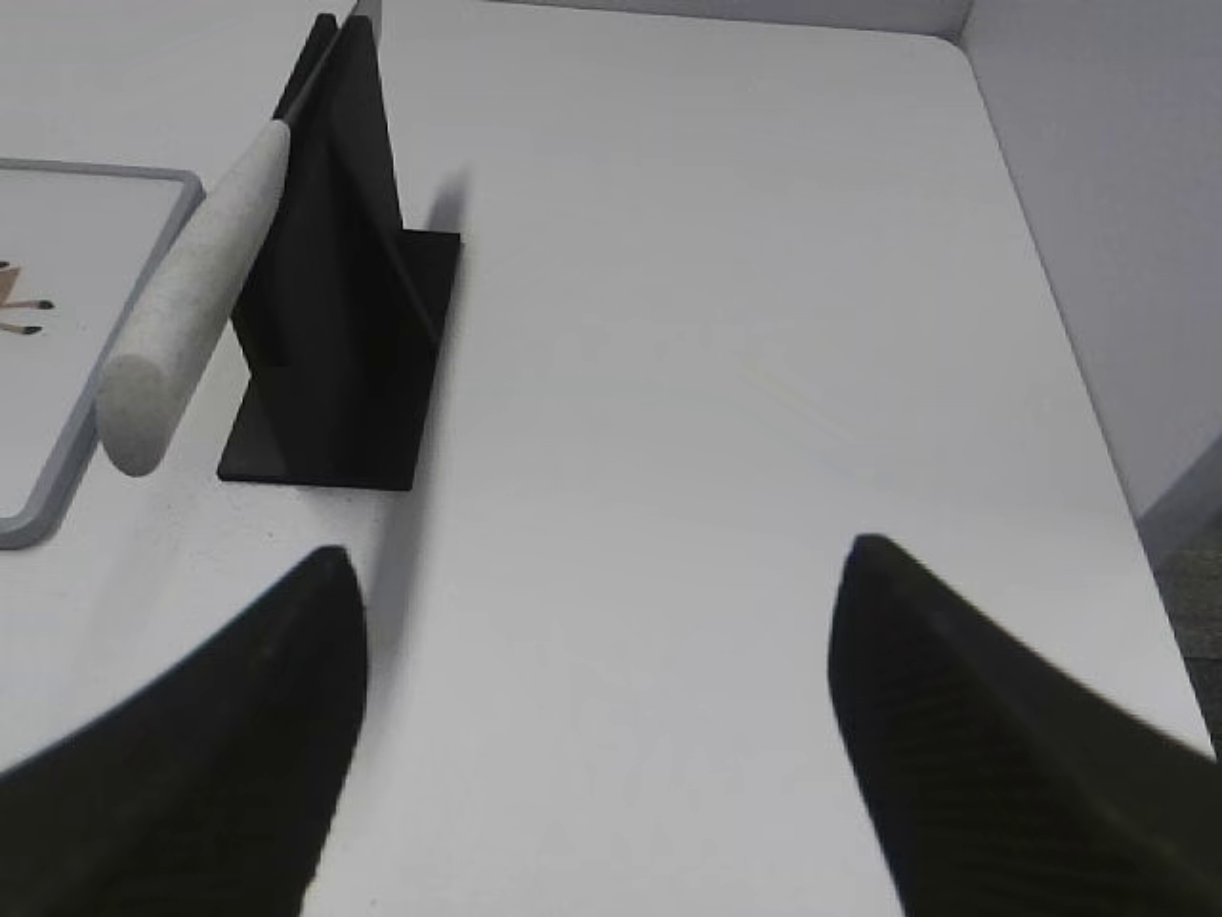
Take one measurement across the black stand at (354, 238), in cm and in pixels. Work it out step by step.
Physical size ≈ 16.7 cm
Endpoints: (306, 483), (381, 105)
Size in the image = √((381 − 306)² + (483 − 105)²) = 385 px
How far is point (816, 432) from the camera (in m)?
0.414
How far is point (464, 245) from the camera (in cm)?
47.5
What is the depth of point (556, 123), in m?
0.542
